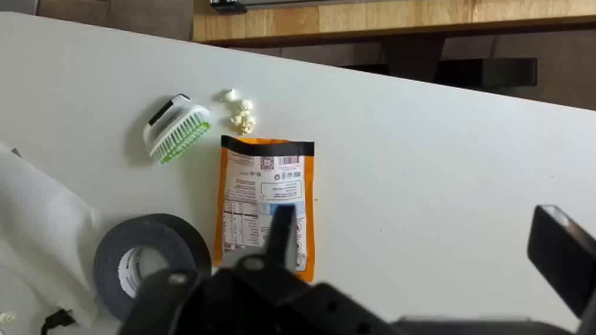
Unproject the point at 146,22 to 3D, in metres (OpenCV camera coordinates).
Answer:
(-0.508, -0.489, 1.512)

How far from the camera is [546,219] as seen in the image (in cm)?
14.2

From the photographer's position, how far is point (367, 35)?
580 mm

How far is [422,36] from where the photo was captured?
2.184 ft

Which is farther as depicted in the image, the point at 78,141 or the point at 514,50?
the point at 514,50

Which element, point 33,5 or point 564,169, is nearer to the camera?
point 564,169

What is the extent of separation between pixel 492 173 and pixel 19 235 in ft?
2.305

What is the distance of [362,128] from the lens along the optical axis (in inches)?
22.58

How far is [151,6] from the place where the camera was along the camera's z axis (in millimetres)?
1504

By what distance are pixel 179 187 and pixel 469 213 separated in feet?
1.333

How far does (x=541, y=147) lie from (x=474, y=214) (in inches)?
4.53

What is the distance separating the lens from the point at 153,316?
97 mm

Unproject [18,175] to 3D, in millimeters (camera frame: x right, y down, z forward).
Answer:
(-434, 13, 709)

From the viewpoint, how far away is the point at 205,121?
600mm

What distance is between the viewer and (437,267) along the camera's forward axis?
21.97 inches

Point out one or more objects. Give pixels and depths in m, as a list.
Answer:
- green-and-white brush (178, 131): 0.603 m
- snack packet (269, 190): 0.564 m

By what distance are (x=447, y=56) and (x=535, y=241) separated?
47.12 inches

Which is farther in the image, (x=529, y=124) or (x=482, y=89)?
(x=482, y=89)
